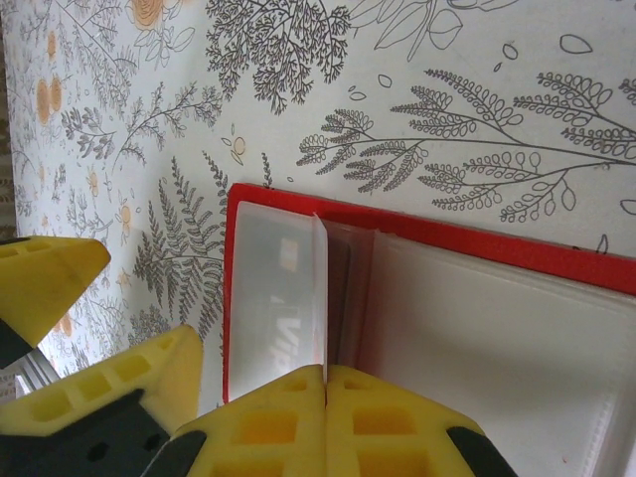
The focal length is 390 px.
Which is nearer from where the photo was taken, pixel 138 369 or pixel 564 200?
pixel 564 200

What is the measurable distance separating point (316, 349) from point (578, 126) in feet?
0.317

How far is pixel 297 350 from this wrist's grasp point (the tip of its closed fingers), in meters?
0.049

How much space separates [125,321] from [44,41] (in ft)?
0.841

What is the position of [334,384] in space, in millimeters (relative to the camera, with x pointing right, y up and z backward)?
(3, -30, -79)

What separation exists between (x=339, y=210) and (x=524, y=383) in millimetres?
71

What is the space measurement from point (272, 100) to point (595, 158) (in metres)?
0.106

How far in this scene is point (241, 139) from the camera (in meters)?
0.161

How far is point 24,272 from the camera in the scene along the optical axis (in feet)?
0.615

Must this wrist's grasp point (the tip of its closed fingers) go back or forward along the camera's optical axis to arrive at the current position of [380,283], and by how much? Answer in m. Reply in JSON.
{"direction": "forward", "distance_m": 0.024}

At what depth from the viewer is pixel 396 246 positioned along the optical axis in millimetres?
113

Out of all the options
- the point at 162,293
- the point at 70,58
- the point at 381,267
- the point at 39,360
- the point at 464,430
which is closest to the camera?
the point at 464,430

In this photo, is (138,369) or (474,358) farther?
(138,369)

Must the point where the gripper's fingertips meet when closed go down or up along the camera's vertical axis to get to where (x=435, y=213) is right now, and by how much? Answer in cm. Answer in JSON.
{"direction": "up", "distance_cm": 4.2}

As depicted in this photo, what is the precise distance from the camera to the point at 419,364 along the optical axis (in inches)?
4.30

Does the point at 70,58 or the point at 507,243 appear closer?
the point at 507,243

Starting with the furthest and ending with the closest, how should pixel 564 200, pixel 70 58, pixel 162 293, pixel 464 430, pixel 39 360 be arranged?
pixel 39 360 → pixel 70 58 → pixel 162 293 → pixel 564 200 → pixel 464 430

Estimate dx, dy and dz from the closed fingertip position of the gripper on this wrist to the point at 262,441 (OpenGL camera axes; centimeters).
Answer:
(-1.2, -0.3, 2.0)

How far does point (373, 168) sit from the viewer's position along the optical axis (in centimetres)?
12.0

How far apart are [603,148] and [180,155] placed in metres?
0.175

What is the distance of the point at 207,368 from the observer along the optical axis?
0.646 feet

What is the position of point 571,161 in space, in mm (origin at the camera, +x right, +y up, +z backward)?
(55, 17, -85)

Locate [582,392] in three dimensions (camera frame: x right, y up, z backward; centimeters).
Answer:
(5.6, -3.3, -8.2)

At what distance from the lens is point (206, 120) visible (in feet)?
0.581

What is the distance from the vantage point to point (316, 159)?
0.441ft

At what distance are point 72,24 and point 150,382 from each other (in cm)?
28.8

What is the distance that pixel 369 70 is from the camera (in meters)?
0.117
